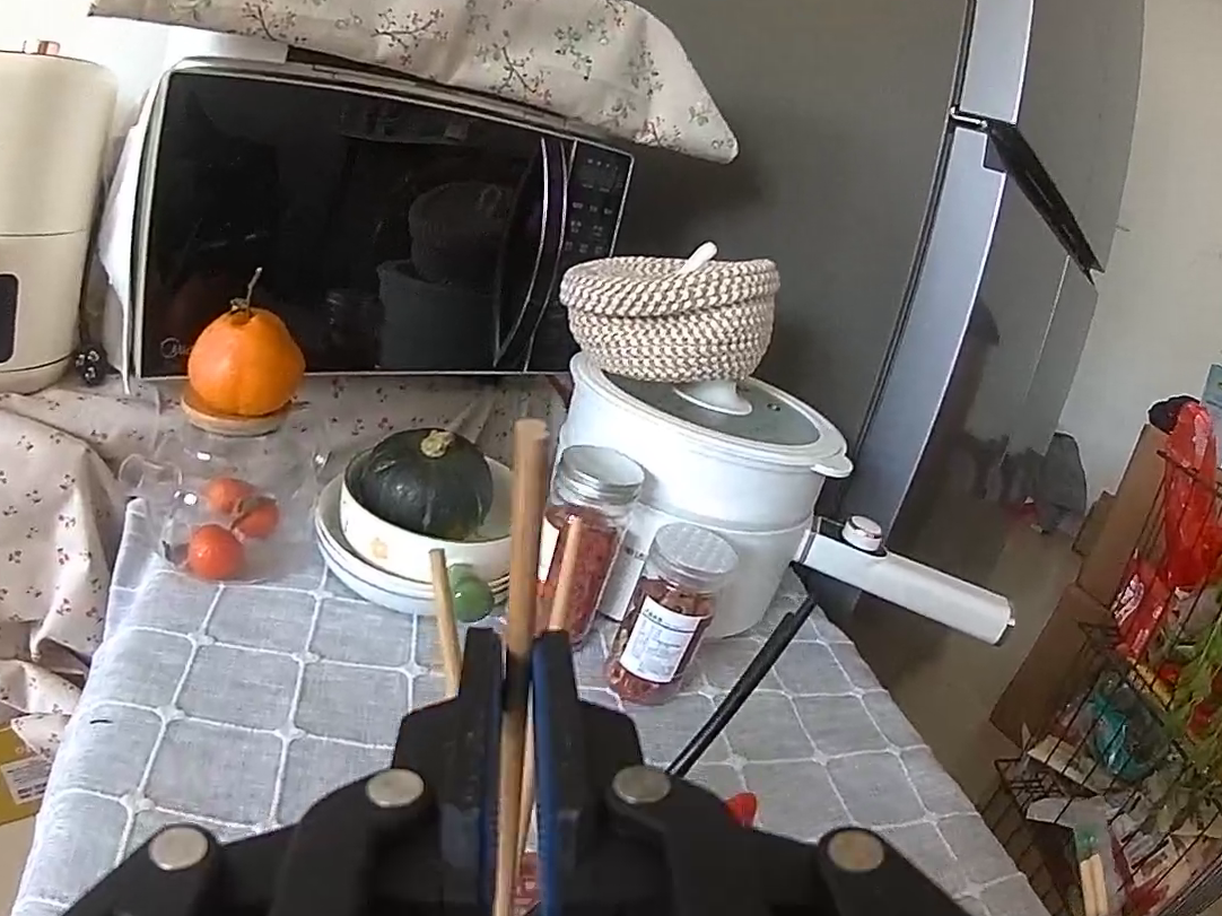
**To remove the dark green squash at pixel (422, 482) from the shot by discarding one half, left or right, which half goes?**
left

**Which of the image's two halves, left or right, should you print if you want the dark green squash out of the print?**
right

